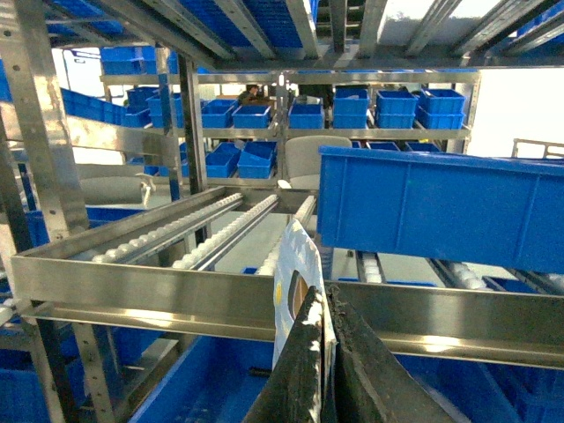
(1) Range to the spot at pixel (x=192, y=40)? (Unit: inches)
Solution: About 41.1 in.
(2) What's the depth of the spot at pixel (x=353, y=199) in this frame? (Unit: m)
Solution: 0.609 m or so.
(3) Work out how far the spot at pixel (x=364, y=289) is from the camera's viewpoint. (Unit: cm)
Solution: About 48.6 cm.
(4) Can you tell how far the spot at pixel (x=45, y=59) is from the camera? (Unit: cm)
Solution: About 59.7 cm from the camera.
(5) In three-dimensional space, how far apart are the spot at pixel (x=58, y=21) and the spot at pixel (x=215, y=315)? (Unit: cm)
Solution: approx 104.1 cm
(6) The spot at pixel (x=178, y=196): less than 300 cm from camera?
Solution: Yes.
